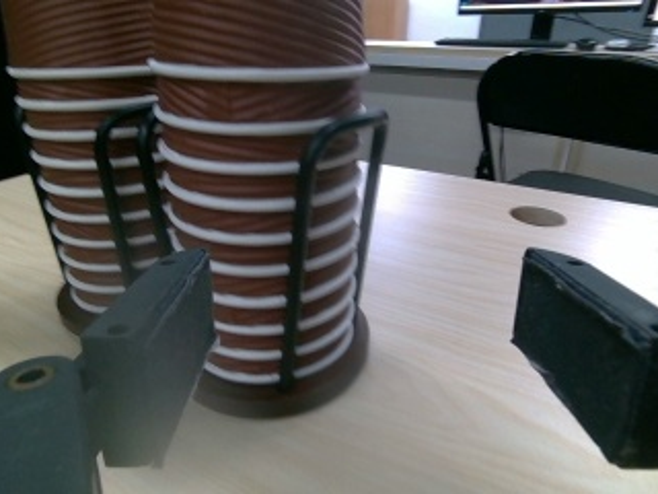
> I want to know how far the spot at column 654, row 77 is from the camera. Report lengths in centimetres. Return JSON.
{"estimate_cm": 77.7}
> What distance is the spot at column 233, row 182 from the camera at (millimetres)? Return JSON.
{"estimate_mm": 163}
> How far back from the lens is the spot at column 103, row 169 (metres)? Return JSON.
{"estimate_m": 0.205}
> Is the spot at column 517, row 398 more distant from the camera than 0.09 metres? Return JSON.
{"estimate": true}
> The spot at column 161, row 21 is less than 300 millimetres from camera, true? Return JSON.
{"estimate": true}
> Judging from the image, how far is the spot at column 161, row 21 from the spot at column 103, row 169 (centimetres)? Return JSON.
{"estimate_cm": 7.9}
